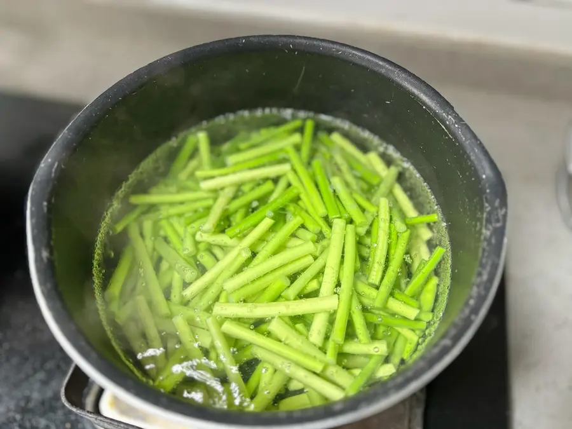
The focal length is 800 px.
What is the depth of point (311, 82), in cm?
40.9
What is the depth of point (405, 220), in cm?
40.8
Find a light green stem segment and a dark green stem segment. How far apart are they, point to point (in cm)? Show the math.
Light green stem segment: at (328, 281), depth ≈ 37.4 cm
Dark green stem segment: at (262, 213), depth ≈ 39.9 cm
Offset in the image plane ≈ 4.5 cm
Depth offset = 39.9 - 37.4 = 2.5 cm
Straight-line distance = √(offset in the image plane² + depth offset²) = √(4.5² + 2.5²) = 5.1 cm
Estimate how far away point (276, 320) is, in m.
0.365
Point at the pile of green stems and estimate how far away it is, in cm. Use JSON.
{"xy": [272, 271], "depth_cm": 38.3}
